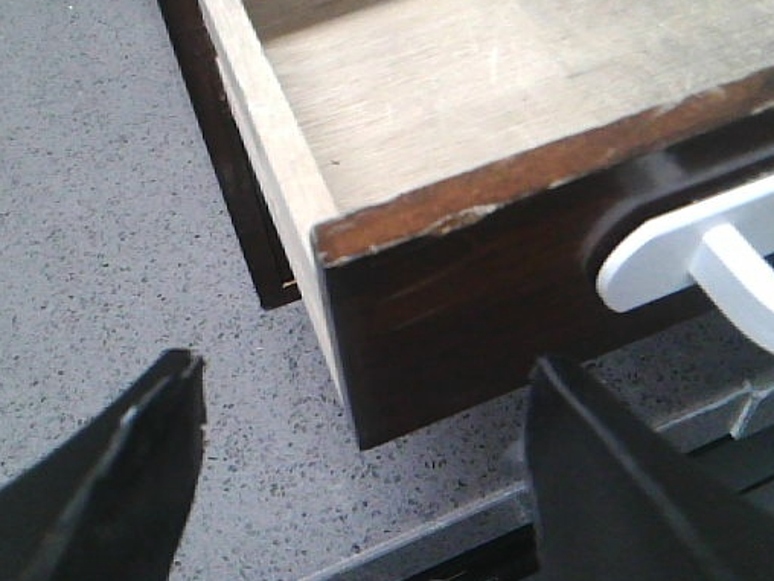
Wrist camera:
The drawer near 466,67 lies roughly 6.3 inches from the fingertips.
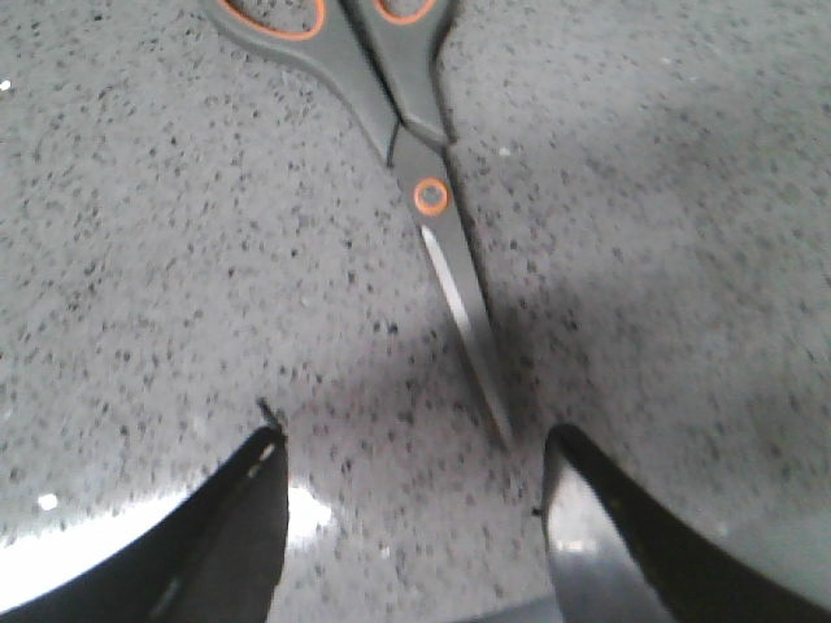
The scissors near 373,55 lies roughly 5.6 inches from the fingertips.
